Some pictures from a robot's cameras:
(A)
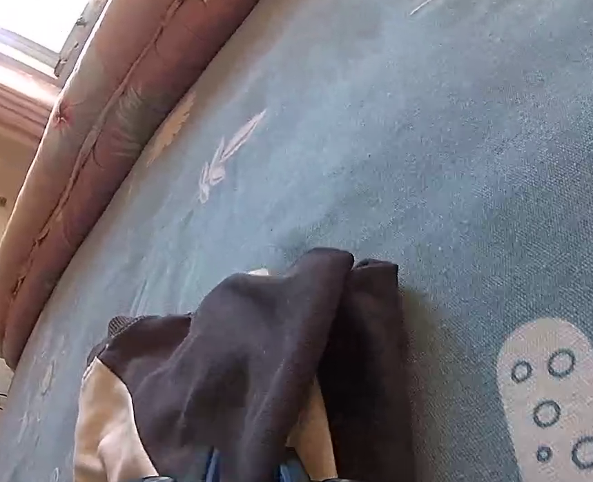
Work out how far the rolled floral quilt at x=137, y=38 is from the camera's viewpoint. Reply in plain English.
Approximately 35.6 inches.
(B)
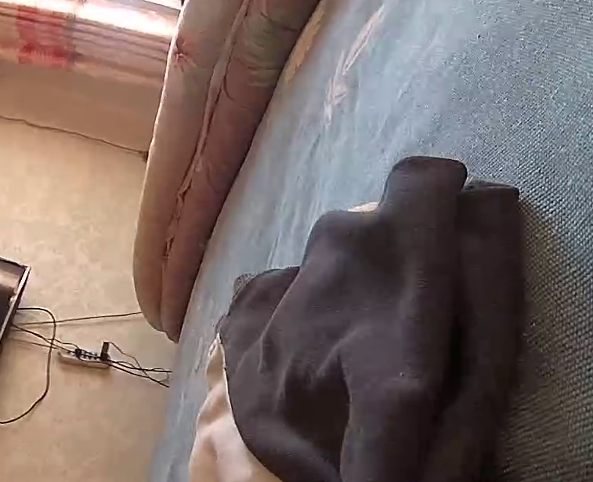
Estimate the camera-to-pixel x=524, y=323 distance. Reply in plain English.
Depth: 5.1 inches.
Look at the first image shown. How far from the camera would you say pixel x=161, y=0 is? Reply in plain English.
Roughly 33.9 inches.
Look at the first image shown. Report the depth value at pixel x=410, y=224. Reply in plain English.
8.7 inches.
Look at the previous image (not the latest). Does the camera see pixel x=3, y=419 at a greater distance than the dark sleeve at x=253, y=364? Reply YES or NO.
YES
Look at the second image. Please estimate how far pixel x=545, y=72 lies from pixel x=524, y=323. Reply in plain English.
About 3.4 inches apart.
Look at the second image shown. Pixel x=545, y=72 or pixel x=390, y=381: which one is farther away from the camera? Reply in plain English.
I'd go with pixel x=545, y=72.
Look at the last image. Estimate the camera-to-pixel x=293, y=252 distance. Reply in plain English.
It's 18.1 inches away.
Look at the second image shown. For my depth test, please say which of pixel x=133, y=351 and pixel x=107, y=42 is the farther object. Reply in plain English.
The more distant is pixel x=107, y=42.
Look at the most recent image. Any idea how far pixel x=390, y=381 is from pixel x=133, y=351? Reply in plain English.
Approximately 89.2 inches.
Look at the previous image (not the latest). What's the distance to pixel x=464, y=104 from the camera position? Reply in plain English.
About 9.0 inches.
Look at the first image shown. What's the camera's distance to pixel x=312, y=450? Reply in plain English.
That's 5.4 inches.
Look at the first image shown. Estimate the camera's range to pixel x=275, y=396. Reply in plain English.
About 5.6 inches.
